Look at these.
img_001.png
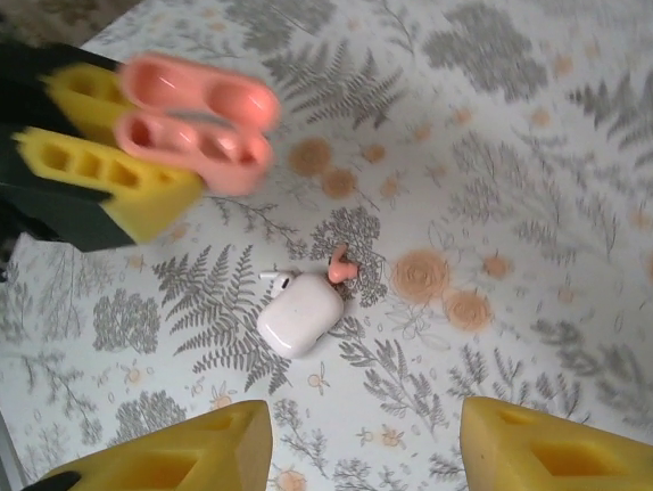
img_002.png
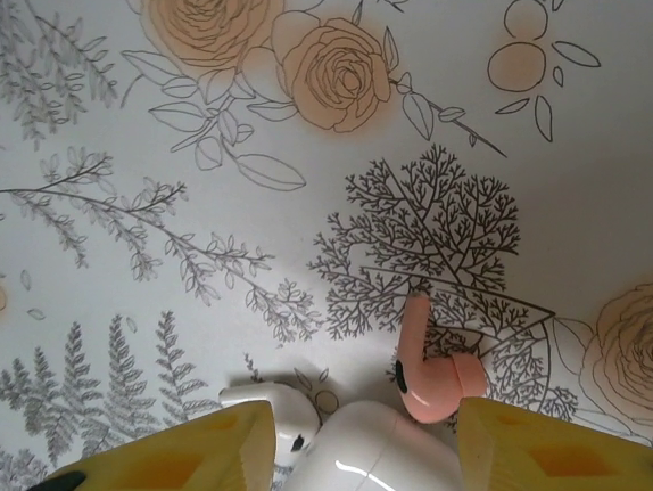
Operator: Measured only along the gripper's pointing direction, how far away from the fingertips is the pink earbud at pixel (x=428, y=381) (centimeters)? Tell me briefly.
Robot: 2 cm or so.
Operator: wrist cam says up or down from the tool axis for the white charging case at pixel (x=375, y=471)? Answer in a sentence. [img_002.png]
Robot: The answer is down.
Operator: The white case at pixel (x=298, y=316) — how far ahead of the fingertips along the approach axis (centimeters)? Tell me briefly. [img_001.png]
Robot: 19 cm.
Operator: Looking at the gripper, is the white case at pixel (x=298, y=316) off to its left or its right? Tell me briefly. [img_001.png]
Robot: Left, that's it.
